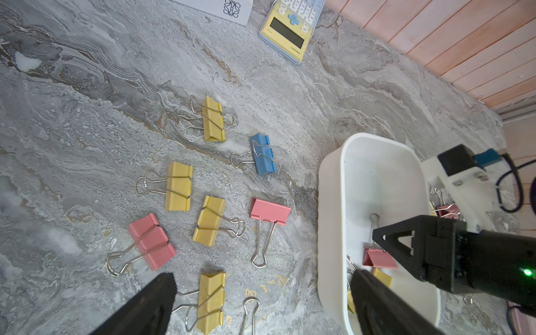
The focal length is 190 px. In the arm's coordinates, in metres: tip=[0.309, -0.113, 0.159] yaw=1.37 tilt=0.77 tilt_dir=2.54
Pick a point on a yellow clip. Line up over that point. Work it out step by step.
Yellow clip: at (209, 220)
Spot straight below the gripper: (221, 243)
Gap right in the image ≈ -0.016 m
Gap up in the image ≈ 0.025 m
Image right, in the arm's axes = (cos(yaw), sin(yaw)) = (cos(1.37), sin(1.37)) = (0.199, 0.980)
Image up, in the arm's axes = (-sin(yaw), cos(yaw)) = (-0.980, 0.199)
Move = gap right · image right + gap up · image up = -0.016 · (0.199, 0.980) + 0.025 · (-0.980, 0.199) = (-0.028, -0.011) m
Target = tip + move = (0.309, -0.113) + (-0.028, -0.011) = (0.281, -0.124) m
Length of the move = √((-0.028)² + (-0.011)²) = 0.030 m
Lined up before the move (within 0.02 m)? 0.030 ≥ 0.02, so no
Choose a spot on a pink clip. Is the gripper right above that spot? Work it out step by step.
Pink clip: at (270, 212)
Spot straight below the gripper: (221, 243)
Gap right in the image ≈ 0.059 m
Gap up in the image ≈ 0.035 m
Image right, in the arm's axes = (cos(yaw), sin(yaw)) = (cos(1.37), sin(1.37)) = (0.199, 0.980)
Image up, in the arm's axes = (-sin(yaw), cos(yaw)) = (-0.980, 0.199)
Move = gap right · image right + gap up · image up = 0.059 · (0.199, 0.980) + 0.035 · (-0.980, 0.199) = (-0.023, 0.065) m
Target = tip + move = (0.309, -0.113) + (-0.023, 0.065) = (0.286, -0.048) m
Length of the move = √((-0.023)² + 0.065²) = 0.069 m
Lined up (within 0.02 m)? 0.069 ≥ 0.02, so no
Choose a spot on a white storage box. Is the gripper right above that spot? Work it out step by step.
White storage box: at (371, 177)
Spot straight below the gripper: (221, 243)
Gap right in the image ≈ 0.254 m
Gap up in the image ≈ 0.091 m
Image right, in the arm's axes = (cos(yaw), sin(yaw)) = (cos(1.37), sin(1.37)) = (0.199, 0.980)
Image up, in the arm's axes = (-sin(yaw), cos(yaw)) = (-0.980, 0.199)
Move = gap right · image right + gap up · image up = 0.254 · (0.199, 0.980) + 0.091 · (-0.980, 0.199) = (-0.039, 0.267) m
Target = tip + move = (0.309, -0.113) + (-0.039, 0.267) = (0.270, 0.154) m
Length of the move = √((-0.039)² + 0.267²) = 0.270 m
Lined up (within 0.02 m)? 0.270 ≥ 0.02, so no
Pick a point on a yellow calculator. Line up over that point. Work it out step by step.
Yellow calculator: at (287, 29)
Spot straight below the gripper: (221, 243)
Gap right in the image ≈ 0.087 m
Gap up in the image ≈ 0.303 m
Image right, in the arm's axes = (cos(yaw), sin(yaw)) = (cos(1.37), sin(1.37)) = (0.199, 0.980)
Image up, in the arm's axes = (-sin(yaw), cos(yaw)) = (-0.980, 0.199)
Move = gap right · image right + gap up · image up = 0.087 · (0.199, 0.980) + 0.303 · (-0.980, 0.199) = (-0.280, 0.146) m
Target = tip + move = (0.309, -0.113) + (-0.280, 0.146) = (0.029, 0.033) m
Length of the move = √((-0.280)² + 0.146²) = 0.316 m
Lined up before the move (within 0.02 m)? 0.316 ≥ 0.02, so no
